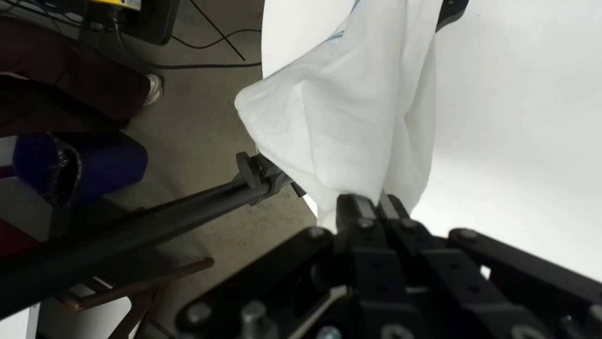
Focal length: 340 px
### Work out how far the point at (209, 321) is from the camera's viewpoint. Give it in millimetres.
83 millimetres.

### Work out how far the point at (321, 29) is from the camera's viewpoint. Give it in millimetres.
563 millimetres.

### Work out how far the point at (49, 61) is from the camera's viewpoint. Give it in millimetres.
1060 millimetres.

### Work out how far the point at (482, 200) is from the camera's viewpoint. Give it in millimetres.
524 millimetres.

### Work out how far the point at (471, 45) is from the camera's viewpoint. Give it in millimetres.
494 millimetres.

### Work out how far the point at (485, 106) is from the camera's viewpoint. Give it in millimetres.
501 millimetres.

